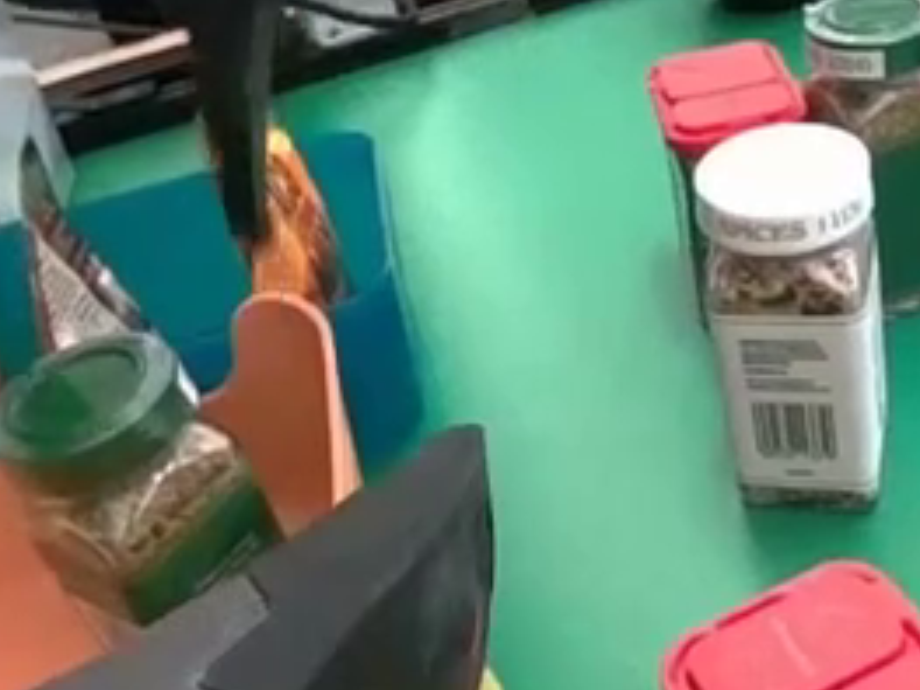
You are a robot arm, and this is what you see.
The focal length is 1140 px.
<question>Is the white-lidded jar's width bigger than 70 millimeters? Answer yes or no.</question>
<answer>No</answer>
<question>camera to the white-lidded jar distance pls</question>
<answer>284 millimeters</answer>
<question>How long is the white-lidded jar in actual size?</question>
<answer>110 millimeters</answer>
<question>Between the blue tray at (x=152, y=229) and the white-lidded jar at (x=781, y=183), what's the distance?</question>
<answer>284 millimeters</answer>
